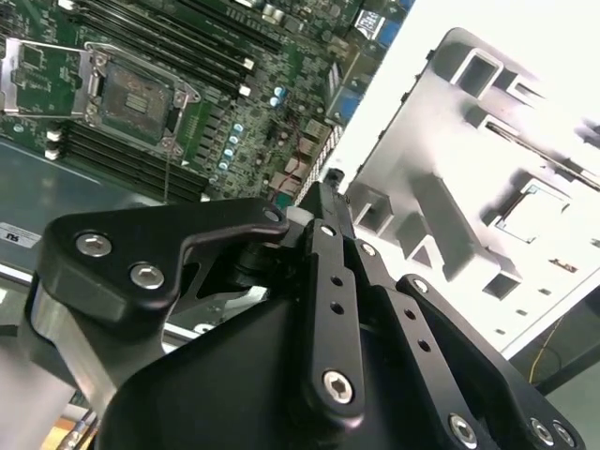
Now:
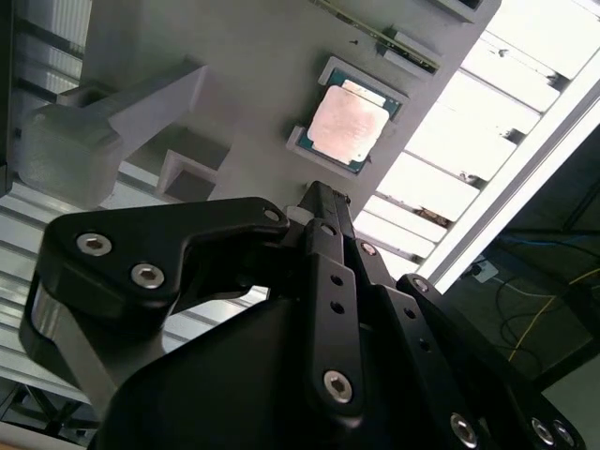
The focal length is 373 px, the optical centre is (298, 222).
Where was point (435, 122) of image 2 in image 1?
[580, 209]
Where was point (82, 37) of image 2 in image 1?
[362, 158]
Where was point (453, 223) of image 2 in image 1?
[577, 269]
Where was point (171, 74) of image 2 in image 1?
[447, 195]
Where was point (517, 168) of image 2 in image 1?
out of view
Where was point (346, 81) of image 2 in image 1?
[538, 191]
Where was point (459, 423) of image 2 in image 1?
on the gripper
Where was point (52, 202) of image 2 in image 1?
hidden
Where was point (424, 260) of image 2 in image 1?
[551, 292]
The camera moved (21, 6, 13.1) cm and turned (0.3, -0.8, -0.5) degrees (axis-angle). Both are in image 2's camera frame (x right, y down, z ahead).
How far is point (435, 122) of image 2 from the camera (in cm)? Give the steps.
Match in image 1: (580, 209)
Lens distortion: small
With the camera's turn undone = (580, 209) rotated by (-0.3, 0.8, 0.5) degrees = (588, 213)
Parallax in x = 588 - 435 = 153 px
Pixels from centre = 588 - 298 = 290 px
Depth = (focal length · move right - pixels from centre · move ahead) / parallax = (373 · 21 - 290 · 13.1) / 153 = (7833 - 3799) / 153 = 4034 / 153 = 26.4 cm
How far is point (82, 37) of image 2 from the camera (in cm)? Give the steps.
Match in image 1: (362, 158)
Lens distortion: small
With the camera's turn undone = (362, 158) rotated by (-0.3, 0.8, 0.5) degrees = (368, 160)
Parallax in x = 368 - 82 = 286 px
Pixels from centre = 368 - 298 = 70 px
Depth = (focal length · move right - pixels from centre · move ahead) / parallax = (373 · 21 - 70 · 13.1) / 286 = (7833 - 917) / 286 = 6916 / 286 = 24.2 cm
